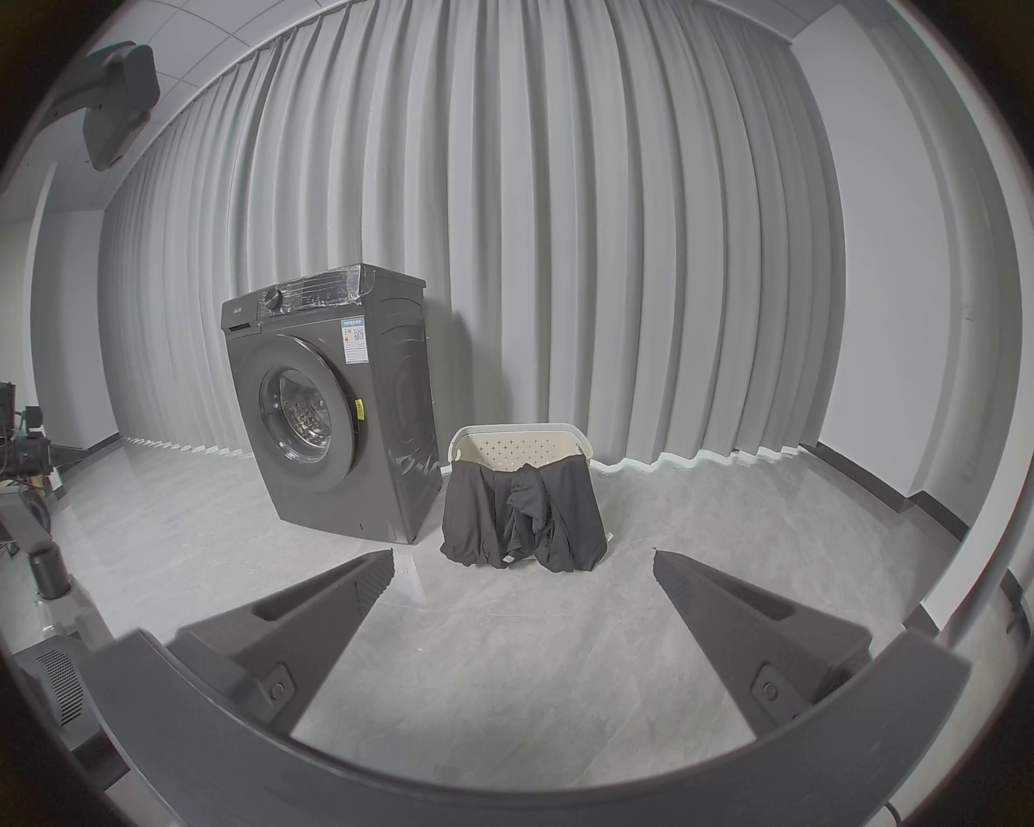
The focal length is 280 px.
To reach the machine at (328, 351), which way would the laundry basket at (497, 446) need to slide across the image, right or left? left
Can you tell me if the dark garment at (501, 518) is right or left of the machine at (328, 351) in this shot? right
If the laundry basket at (497, 446) stays put, does the machine at (328, 351) need a nudge closer to the camera or farther from the camera to meet it? farther
To place the machine at (328, 351) at the dark garment at (501, 518), would a person move it down or up in the picture? down
